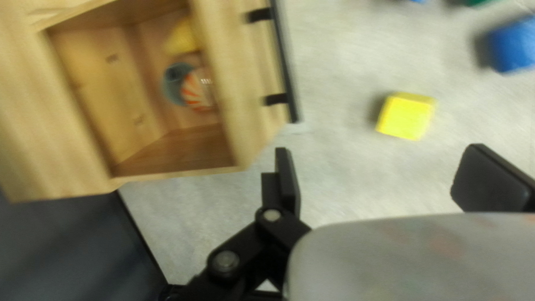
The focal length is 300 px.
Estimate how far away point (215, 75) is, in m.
0.218
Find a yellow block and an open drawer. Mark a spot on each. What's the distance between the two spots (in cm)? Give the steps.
Yellow block: at (406, 116), depth ≈ 30.1 cm
Open drawer: at (237, 83), depth ≈ 23.5 cm
Gap in the image plane ≈ 16.4 cm
Depth gap = 30.1 - 23.5 = 6.6 cm
Distance = √(gap in the image plane² + depth gap²) = √(16.4² + 6.6²) = 17.7 cm
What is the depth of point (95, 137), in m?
0.301
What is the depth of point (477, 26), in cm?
27.2
